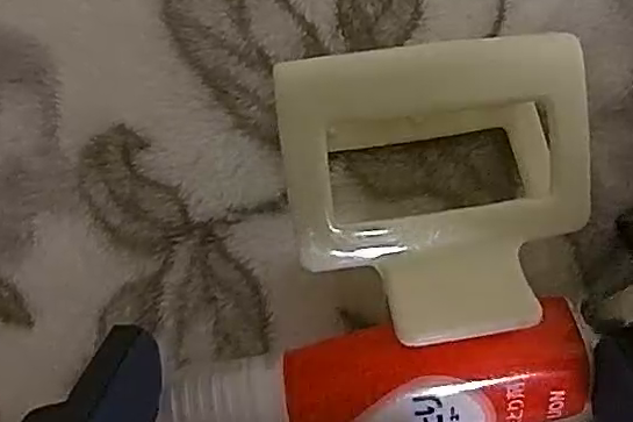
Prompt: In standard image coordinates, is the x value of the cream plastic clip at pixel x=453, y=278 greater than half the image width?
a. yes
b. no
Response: a

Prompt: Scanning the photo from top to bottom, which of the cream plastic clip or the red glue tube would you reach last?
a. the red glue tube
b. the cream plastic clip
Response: a

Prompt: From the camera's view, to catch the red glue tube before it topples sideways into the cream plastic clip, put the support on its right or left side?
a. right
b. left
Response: a

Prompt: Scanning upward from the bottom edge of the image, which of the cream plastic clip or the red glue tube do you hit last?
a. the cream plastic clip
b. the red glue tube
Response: a

